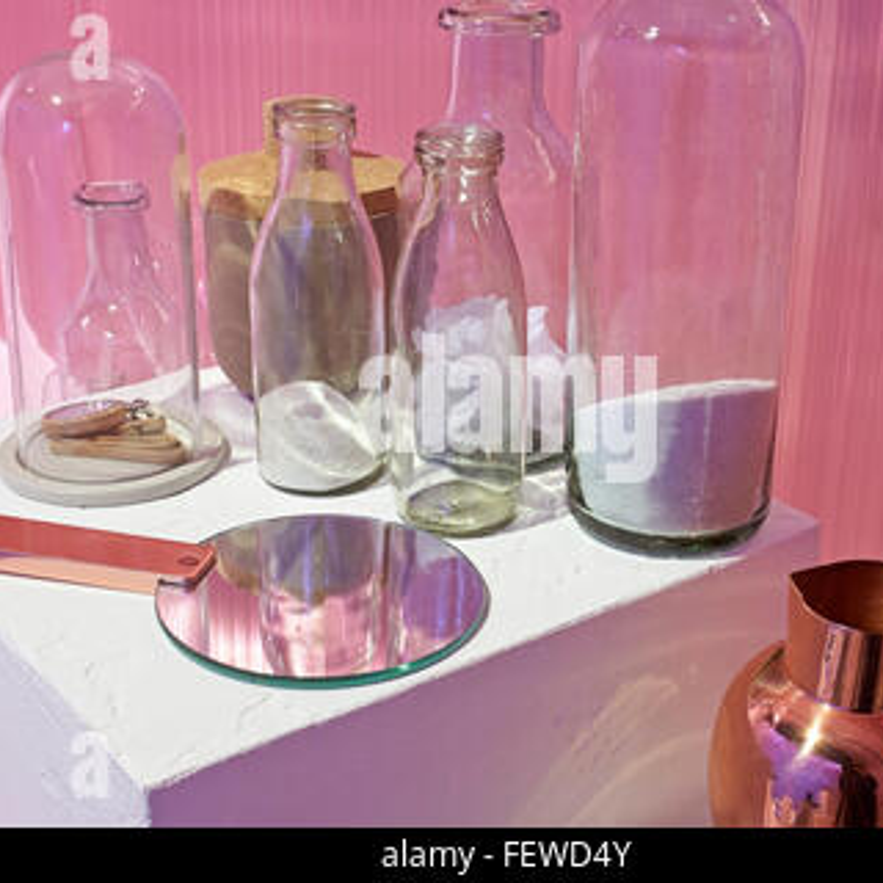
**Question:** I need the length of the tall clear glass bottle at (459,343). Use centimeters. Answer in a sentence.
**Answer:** The estimated length of the tall clear glass bottle at (459,343) is 18.8 cm.

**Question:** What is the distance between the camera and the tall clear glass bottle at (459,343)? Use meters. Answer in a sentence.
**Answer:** From the lens, the tall clear glass bottle at (459,343) is about 0.953 m away.

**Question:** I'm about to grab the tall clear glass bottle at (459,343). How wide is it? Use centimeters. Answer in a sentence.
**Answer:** Side to side, the width of the tall clear glass bottle at (459,343) is about 6.0 cm.

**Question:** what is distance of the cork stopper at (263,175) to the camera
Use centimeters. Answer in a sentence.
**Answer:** Measured from the camera, the cork stopper at (263,175) is 100.9 cm away.

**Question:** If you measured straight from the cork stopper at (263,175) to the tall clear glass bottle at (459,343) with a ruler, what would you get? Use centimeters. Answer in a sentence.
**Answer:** A string stretched from the cork stopper at (263,175) to the tall clear glass bottle at (459,343) would measure 14.0 cm.

